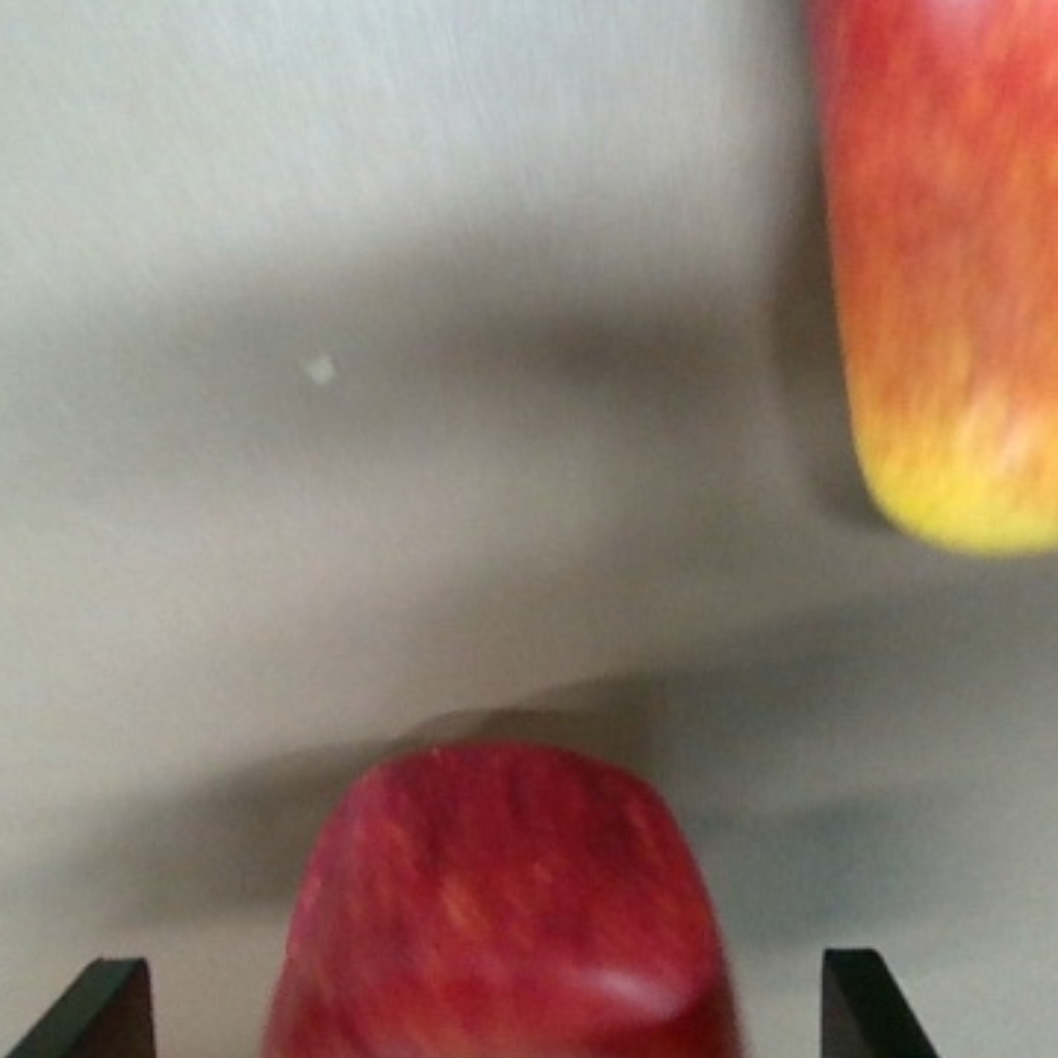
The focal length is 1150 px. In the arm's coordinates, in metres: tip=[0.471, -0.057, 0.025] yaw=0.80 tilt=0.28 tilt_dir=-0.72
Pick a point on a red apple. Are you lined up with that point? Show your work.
Red apple: pixel (499, 994)
Spot straight below the gripper: (494, 980)
Error right in the image ~ 0.002 m
Error up in the image ~ 0.020 m
Image right, in the arm's axes = (cos(yaw), sin(yaw)) = (cos(0.80), sin(0.80)) = (0.697, 0.717)
Image up, in the arm's axes = (-sin(yaw), cos(yaw)) = (-0.717, 0.697)
Move = error right * image right + error up * image up = 0.002 * (0.697, 0.717) + 0.020 * (-0.717, 0.697) = (-0.013, 0.015) m
Target = tip + move = (0.471, -0.057) + (-0.013, 0.015) = (0.458, -0.042) m
Length of the move = sqrt((-0.013)**2 + 0.015**2) = 0.01985 m
Lined up (within 0.02 m)? 0.01985 < 0.02, so yes
